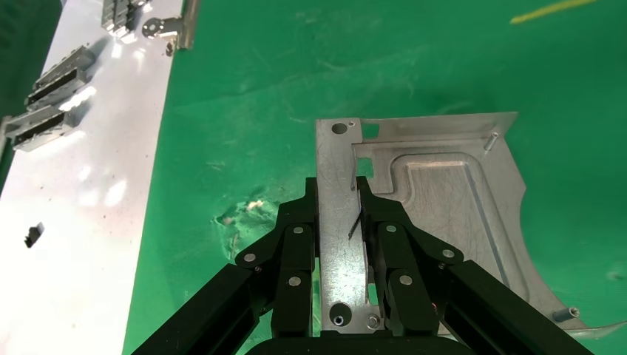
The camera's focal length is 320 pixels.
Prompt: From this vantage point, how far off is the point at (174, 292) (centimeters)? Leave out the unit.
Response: 24.1

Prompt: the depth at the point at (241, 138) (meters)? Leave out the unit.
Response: 0.263

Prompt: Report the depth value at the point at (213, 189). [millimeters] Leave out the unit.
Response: 257

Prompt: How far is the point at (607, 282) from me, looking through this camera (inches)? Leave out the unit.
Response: 6.3

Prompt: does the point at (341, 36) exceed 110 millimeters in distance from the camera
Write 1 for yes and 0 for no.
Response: 1

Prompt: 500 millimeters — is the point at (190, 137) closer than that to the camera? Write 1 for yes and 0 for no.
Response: 1

